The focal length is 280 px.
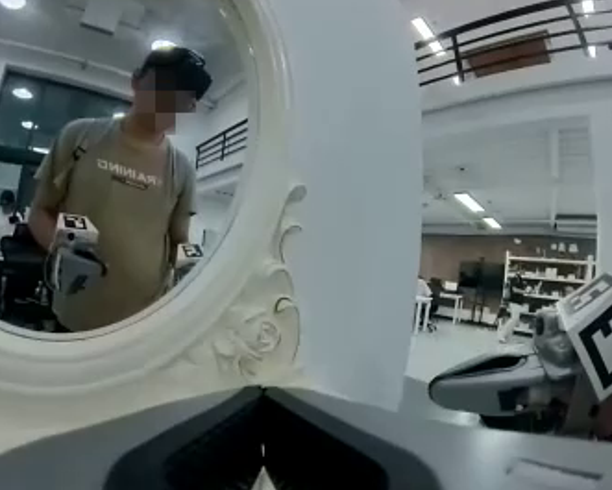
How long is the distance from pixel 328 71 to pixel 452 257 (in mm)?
6186

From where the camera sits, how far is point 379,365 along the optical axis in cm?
72.5

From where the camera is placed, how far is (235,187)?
0.381m

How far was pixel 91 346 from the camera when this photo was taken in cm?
22.2

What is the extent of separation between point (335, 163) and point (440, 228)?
580.8 cm

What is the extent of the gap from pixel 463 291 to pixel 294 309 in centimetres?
639.8

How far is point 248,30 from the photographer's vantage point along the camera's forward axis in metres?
0.374

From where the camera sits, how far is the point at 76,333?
22.1cm

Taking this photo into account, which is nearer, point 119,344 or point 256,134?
point 119,344

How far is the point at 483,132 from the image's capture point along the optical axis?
2.568m

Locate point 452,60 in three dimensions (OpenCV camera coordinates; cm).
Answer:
(175.3, -212.4, 279.2)

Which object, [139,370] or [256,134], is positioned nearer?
[139,370]

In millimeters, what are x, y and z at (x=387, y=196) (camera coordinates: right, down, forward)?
(207, -122, 703)

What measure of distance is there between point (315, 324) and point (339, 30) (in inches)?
25.07

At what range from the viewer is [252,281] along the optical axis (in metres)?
0.372

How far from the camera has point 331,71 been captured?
52.1 centimetres

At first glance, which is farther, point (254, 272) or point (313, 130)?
point (313, 130)
